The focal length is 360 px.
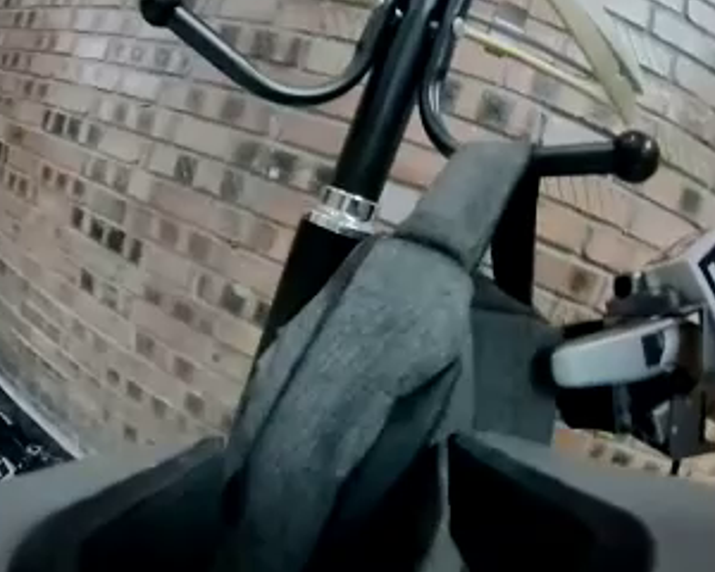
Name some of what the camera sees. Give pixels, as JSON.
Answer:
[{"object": "loose grey strap", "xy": [372, 358]}]

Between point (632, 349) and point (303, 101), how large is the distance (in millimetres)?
241

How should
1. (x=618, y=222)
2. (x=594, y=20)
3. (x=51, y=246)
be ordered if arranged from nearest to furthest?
(x=594, y=20) → (x=618, y=222) → (x=51, y=246)

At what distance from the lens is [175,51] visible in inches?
21.02

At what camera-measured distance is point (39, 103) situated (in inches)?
24.42

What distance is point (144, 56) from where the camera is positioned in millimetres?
547

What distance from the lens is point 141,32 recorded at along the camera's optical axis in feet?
1.766

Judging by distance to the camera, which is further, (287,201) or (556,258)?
(287,201)

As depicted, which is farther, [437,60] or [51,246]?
[51,246]

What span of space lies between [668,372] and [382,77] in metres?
0.259

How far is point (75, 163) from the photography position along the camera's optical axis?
0.624 metres

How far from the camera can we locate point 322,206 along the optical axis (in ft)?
0.663

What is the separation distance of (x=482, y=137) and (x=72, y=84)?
0.839 meters

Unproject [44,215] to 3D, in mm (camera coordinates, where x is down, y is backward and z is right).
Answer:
(-160, -669, -733)

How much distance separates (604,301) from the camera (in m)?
0.477

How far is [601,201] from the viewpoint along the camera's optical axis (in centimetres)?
45.4

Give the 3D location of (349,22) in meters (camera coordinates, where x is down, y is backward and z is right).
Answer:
(-0.401, -0.471, -0.011)

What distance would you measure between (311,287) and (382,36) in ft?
0.487
